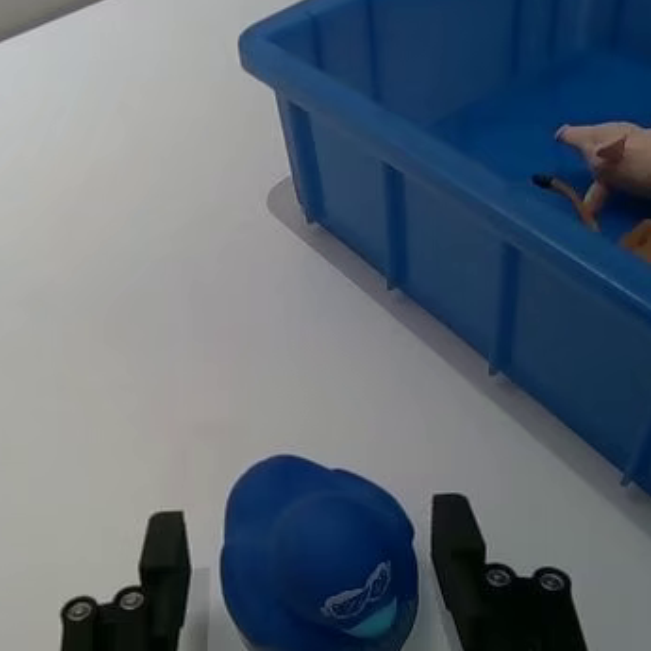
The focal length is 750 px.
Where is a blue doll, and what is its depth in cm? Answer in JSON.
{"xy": [319, 570], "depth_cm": 14.3}
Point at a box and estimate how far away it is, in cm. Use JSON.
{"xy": [442, 48], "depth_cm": 28.1}
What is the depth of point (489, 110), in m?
0.30
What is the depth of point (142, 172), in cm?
30.3
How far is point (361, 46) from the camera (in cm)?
25.8
